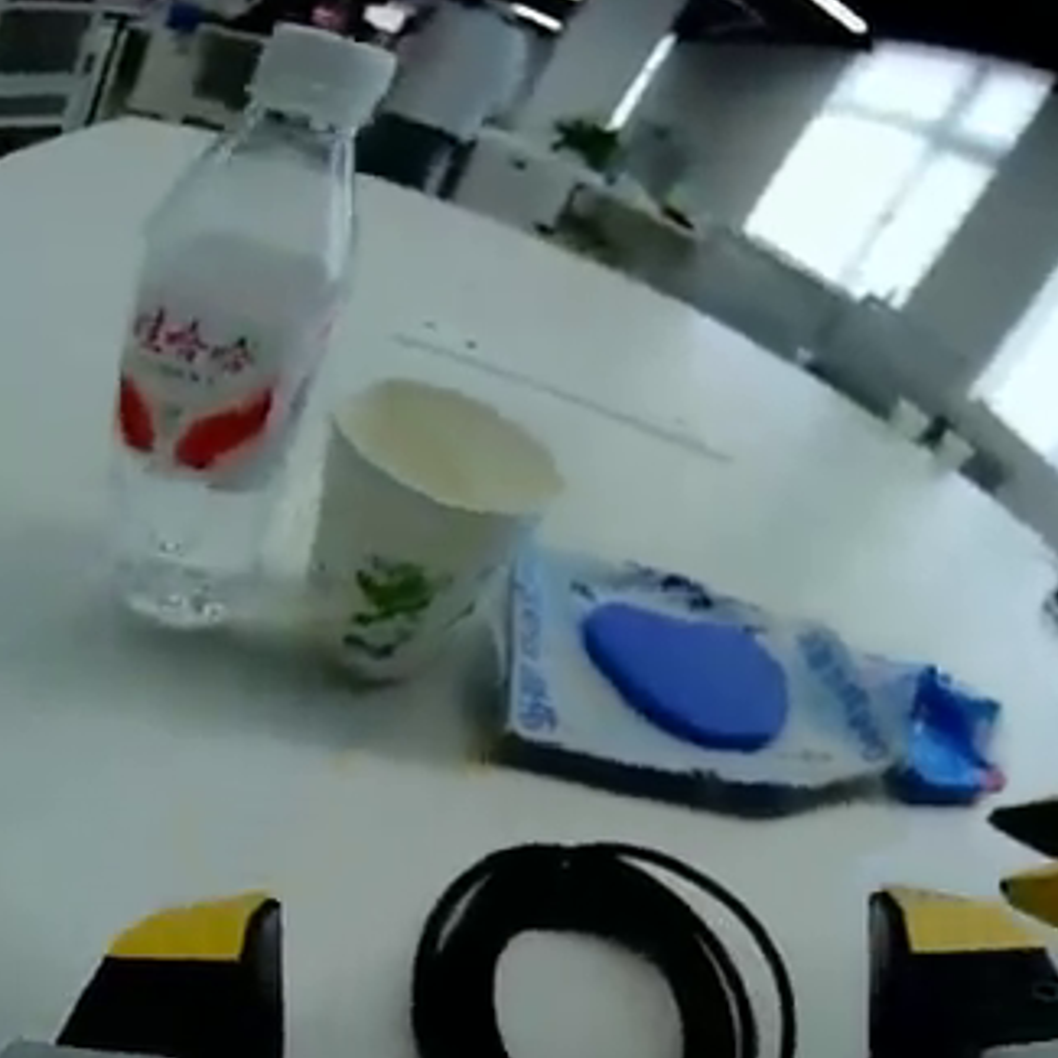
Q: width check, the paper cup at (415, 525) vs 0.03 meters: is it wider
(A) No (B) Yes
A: (B) Yes
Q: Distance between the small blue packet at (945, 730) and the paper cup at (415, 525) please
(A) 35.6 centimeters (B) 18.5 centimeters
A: (A) 35.6 centimeters
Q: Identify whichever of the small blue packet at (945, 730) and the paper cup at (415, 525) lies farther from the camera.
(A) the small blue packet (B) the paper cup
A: (A) the small blue packet
